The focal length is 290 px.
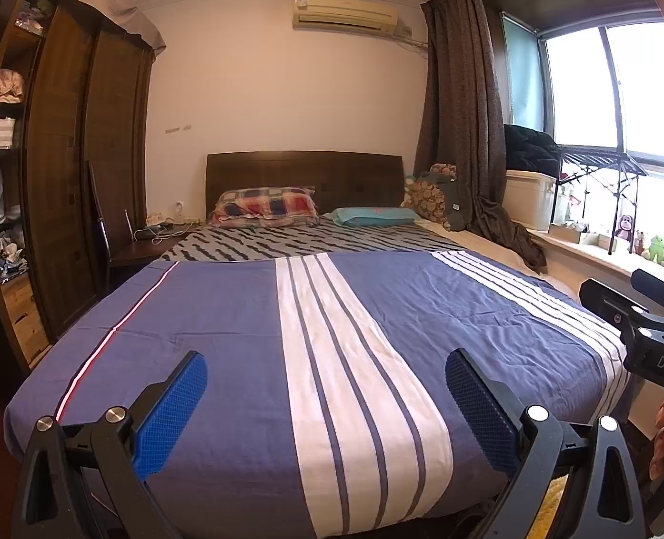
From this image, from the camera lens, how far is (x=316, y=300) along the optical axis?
2.428 feet

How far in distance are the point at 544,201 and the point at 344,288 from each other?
127.1cm

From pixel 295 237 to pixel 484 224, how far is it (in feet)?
3.556

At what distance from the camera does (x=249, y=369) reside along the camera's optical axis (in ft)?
1.508

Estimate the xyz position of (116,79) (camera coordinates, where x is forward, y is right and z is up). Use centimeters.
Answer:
(122.7, -141.2, 126.2)

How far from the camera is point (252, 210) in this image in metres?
1.703

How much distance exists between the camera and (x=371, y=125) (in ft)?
6.837

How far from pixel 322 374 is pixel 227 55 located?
235.1 cm

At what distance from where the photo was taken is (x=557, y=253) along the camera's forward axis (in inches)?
43.08

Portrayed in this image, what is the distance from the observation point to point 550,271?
1136 mm

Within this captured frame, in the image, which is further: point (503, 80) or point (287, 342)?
point (503, 80)

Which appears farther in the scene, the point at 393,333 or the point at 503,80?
the point at 503,80

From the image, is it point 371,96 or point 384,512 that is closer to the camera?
point 384,512

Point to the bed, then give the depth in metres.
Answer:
(233,326), 0.595 metres

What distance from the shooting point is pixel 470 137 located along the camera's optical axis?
1.531 metres

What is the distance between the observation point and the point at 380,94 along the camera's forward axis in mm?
2014

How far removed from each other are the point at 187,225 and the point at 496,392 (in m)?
2.203

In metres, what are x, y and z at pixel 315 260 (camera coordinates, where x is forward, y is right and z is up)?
(1.071, -0.060, 0.033)
